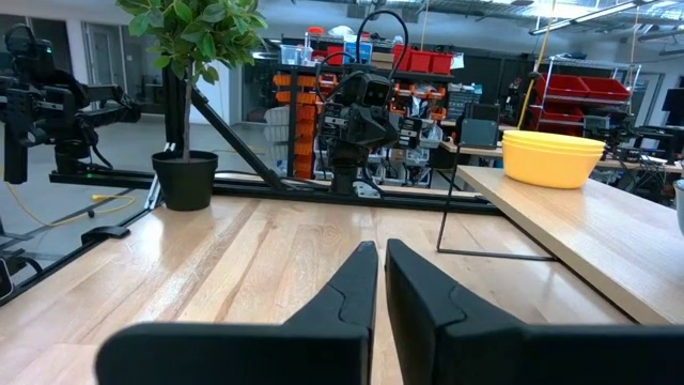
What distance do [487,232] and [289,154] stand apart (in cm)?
253.6

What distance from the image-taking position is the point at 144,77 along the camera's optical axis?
4.833 meters

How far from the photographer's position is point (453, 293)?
2.69 inches

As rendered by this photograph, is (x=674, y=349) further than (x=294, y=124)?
No

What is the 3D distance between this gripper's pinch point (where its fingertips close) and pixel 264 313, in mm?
308

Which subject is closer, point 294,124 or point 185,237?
point 185,237

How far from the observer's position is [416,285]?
7.3 centimetres

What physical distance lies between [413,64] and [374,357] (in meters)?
2.251

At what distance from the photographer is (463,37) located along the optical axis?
4.836 metres

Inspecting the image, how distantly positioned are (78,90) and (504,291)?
0.875m

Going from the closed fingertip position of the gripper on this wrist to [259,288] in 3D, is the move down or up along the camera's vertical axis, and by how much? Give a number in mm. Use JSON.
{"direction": "down", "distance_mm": 98}

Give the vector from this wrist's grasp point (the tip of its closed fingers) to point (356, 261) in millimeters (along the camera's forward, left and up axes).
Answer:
(-25, 8, 2)

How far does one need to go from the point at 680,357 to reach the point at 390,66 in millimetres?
2463

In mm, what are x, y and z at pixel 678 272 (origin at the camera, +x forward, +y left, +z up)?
(224, -223, -52)

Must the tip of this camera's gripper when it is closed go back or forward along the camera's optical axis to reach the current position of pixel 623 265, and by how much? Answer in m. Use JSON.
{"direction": "forward", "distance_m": 0.118}

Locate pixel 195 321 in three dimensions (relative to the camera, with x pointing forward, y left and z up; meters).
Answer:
(0.355, 0.157, -0.133)

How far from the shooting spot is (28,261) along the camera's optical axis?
406 mm

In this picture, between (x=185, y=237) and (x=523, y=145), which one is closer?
(x=523, y=145)

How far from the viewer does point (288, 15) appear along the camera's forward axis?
4767 millimetres

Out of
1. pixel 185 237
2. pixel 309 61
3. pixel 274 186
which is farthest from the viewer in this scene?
pixel 309 61

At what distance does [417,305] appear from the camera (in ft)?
0.230

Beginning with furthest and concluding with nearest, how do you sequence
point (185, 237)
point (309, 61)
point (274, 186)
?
point (309, 61) → point (274, 186) → point (185, 237)

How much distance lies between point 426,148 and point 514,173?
195.4 centimetres

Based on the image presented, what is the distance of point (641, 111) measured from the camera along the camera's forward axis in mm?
4630

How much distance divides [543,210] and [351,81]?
40.7 centimetres

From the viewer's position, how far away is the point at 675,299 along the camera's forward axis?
7.48 inches

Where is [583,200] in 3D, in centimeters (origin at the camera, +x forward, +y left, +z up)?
(37.8, -26.8, -0.7)
